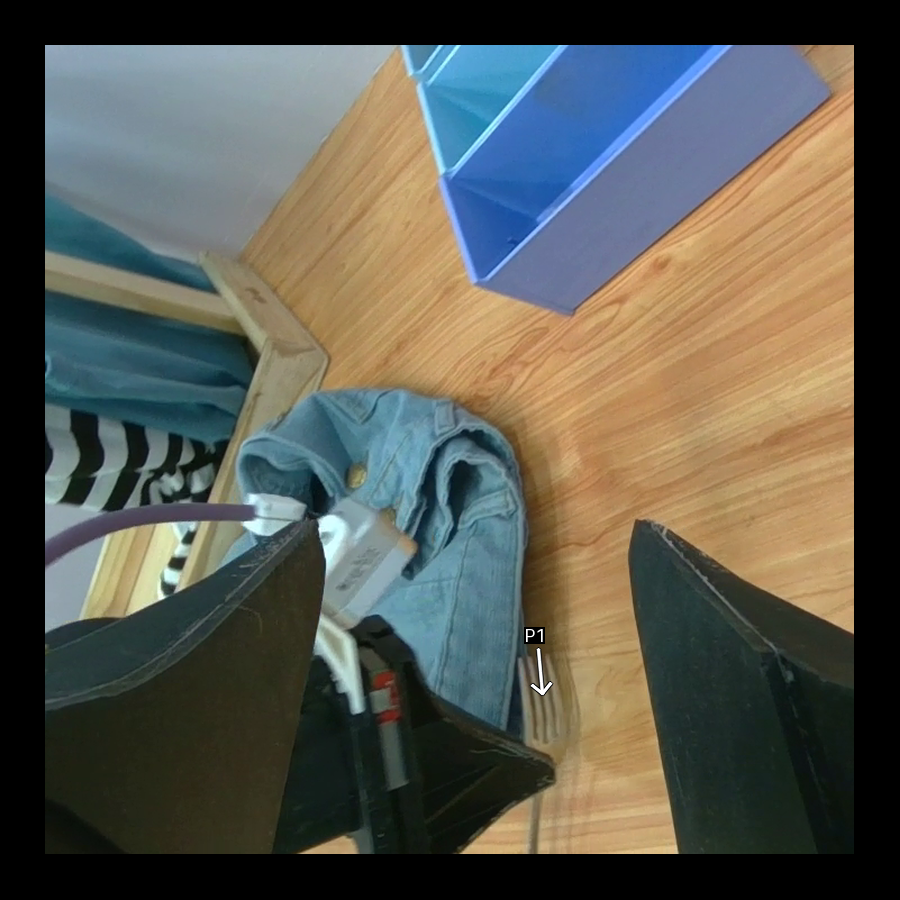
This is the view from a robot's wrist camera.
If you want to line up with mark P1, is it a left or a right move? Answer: I'm going with right.
